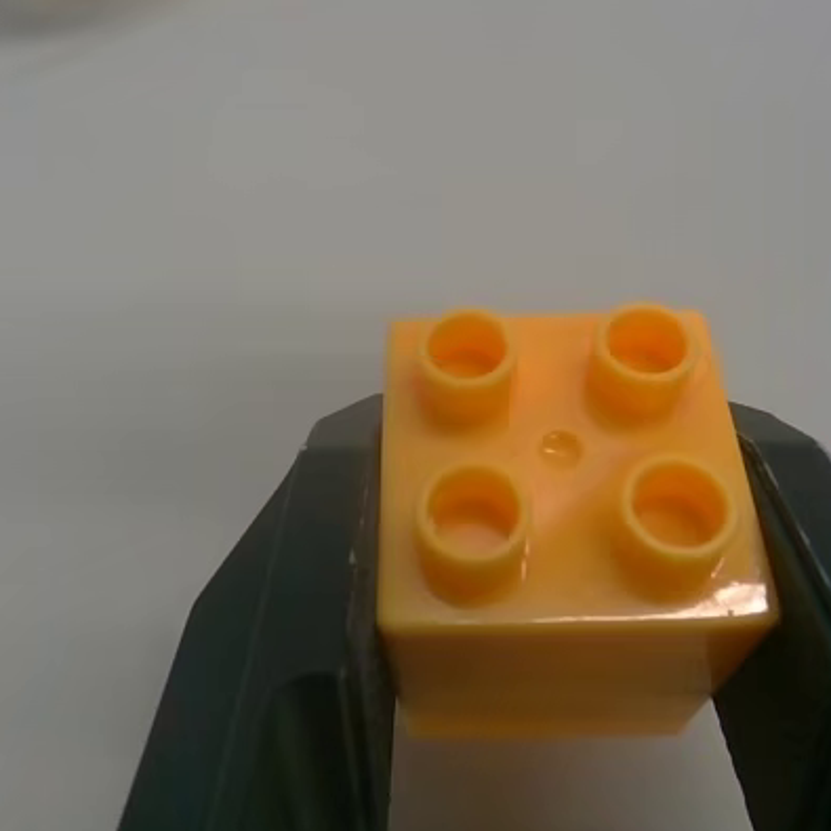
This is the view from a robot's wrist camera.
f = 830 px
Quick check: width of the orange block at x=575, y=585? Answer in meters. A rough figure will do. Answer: 0.03 meters
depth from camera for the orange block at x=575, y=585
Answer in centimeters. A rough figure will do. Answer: 7 centimeters
